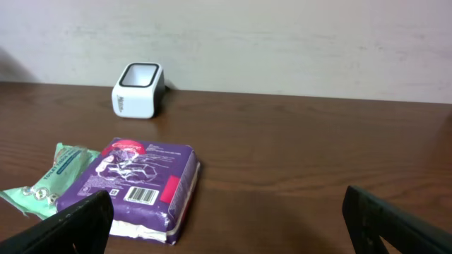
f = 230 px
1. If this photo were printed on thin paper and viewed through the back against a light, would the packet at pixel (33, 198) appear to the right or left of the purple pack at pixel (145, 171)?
right
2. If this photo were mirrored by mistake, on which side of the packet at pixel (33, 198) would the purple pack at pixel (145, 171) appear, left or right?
left
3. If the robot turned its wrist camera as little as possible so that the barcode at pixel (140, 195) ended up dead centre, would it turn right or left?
left
